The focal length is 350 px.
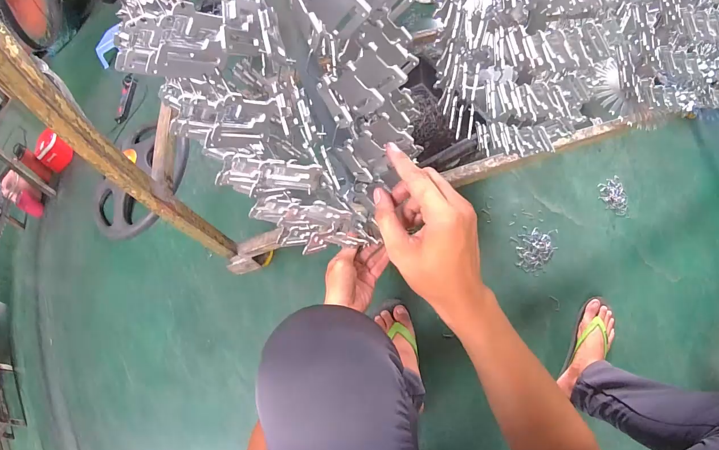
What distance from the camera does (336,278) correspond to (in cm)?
50.8

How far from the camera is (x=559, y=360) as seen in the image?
0.651 metres

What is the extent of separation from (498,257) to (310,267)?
45.4 cm

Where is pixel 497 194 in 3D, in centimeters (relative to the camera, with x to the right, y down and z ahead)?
(34.5, -7.6, 83.0)

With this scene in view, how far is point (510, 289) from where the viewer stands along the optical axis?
73.4 centimetres

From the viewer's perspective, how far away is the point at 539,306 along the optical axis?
2.309ft

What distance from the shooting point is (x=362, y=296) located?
52.4 cm

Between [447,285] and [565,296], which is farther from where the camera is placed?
[565,296]

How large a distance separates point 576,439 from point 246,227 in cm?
96.6

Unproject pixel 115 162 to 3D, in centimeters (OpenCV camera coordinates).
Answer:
(-33.1, -7.8, 38.1)

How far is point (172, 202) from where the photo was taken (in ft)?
1.667

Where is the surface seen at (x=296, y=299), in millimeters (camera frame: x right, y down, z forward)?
(-155, 178, 829)

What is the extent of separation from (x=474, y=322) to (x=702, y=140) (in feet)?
4.093

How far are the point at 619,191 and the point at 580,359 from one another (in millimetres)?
491

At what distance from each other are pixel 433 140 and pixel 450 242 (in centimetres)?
66.9

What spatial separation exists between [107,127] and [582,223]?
180.0 cm

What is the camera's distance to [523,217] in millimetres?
793

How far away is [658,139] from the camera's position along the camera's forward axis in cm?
79.1

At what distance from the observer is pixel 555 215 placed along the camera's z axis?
2.564ft

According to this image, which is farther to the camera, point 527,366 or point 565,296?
point 565,296
